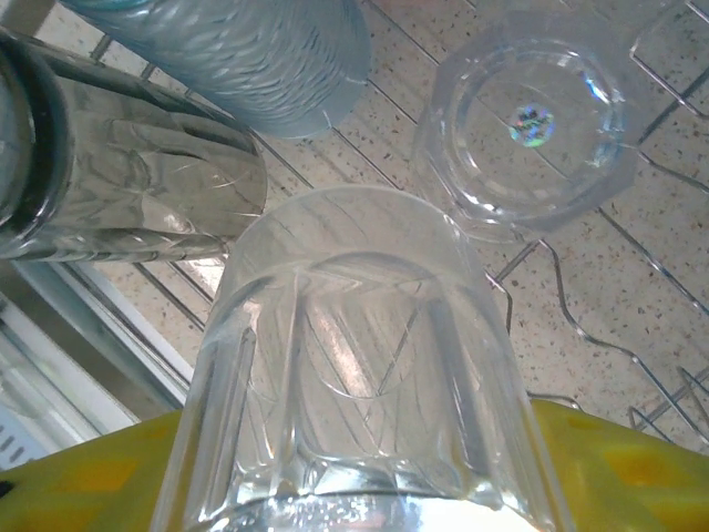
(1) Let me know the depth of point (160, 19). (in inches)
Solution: Estimated at 4.2 in.
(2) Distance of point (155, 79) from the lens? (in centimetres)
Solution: It's about 26.2 cm away.
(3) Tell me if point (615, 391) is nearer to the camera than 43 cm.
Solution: yep
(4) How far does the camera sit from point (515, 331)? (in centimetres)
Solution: I'd estimate 25.4 cm.
